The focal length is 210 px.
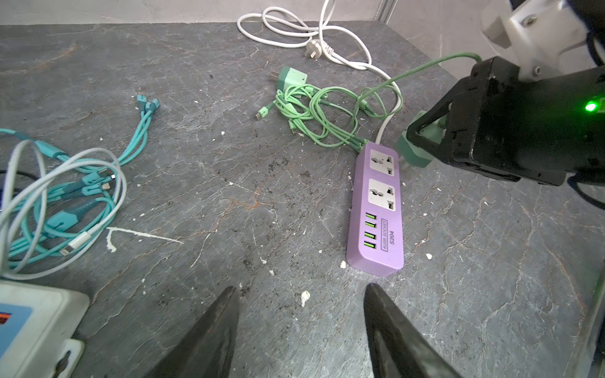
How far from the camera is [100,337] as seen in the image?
15.8 centimetres

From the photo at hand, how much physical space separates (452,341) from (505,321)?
0.254 feet

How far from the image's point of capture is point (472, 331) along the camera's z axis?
0.22 m

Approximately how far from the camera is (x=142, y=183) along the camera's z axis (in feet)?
0.75

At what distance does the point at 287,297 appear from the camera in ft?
0.65

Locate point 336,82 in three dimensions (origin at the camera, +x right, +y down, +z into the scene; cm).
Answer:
(6.8, -18.1, 42.3)

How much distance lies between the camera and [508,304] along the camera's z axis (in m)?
0.24

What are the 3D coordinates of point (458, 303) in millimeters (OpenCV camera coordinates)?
(170, 127, 231)

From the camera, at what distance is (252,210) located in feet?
0.78

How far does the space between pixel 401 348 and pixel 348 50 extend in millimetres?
568

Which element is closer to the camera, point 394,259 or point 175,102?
point 394,259

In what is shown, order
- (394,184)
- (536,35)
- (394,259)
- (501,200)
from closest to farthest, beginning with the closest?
(536,35) → (394,259) → (394,184) → (501,200)

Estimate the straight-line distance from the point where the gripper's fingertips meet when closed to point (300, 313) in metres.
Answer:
0.12

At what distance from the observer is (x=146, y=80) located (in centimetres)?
31.2

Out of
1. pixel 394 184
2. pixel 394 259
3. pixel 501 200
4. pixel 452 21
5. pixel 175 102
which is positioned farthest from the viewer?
pixel 452 21

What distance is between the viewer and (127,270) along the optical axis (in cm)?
18.4

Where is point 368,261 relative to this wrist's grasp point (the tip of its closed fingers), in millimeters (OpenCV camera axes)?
(65, 24, 112)

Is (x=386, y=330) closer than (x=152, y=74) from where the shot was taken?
Yes

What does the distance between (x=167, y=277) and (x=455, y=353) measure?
277 mm

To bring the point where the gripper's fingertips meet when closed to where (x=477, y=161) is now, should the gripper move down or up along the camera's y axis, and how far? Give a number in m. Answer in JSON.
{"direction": "up", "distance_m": 0.062}

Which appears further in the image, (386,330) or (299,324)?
(299,324)

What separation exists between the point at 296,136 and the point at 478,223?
286mm

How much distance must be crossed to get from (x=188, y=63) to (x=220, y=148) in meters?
0.18

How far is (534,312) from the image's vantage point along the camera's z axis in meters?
0.24

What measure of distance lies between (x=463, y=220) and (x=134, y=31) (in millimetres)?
604

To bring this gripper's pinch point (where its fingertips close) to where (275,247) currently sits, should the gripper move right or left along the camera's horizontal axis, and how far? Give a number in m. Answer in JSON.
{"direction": "left", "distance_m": 0.027}

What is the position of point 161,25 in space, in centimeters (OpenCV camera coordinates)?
(-26.6, -27.1, 39.8)
